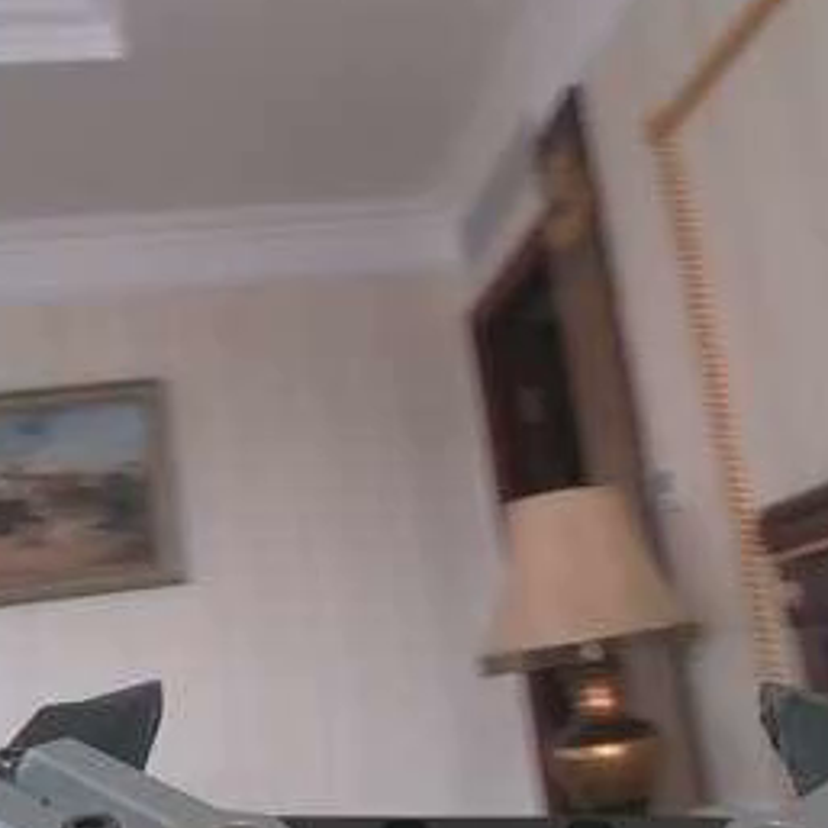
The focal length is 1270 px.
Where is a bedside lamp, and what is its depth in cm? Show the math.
Position in the image: (587, 587)
Edges: (561, 788), (609, 489)
Apparent size = sqrt((609 - 561)^2 + (788 - 489)^2) = 303 px
Real size: about 57.3 cm
Distance = focal length * real size / apparent size = 1270 * 57.3 / 303 = 240.2 cm
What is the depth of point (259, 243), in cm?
388.3
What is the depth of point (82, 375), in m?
3.685
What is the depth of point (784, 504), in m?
1.981
